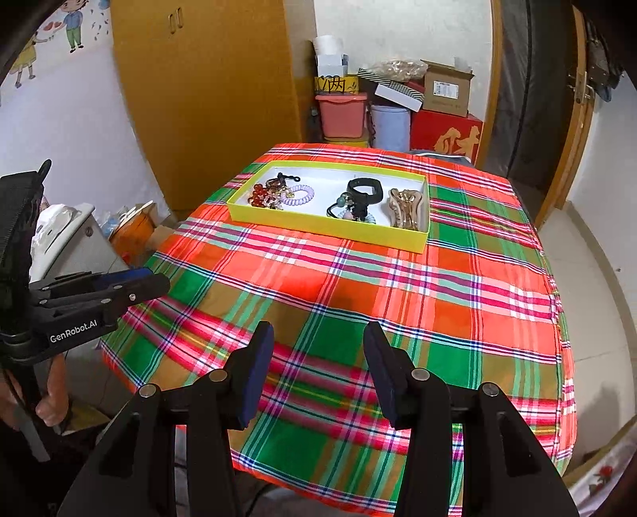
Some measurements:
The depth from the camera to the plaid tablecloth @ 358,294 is 252 millimetres.
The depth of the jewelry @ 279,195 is 372 millimetres.
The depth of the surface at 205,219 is 368 millimetres.
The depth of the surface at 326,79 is 826 millimetres.
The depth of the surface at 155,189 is 1051 millimetres.
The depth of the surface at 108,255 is 435 millimetres.
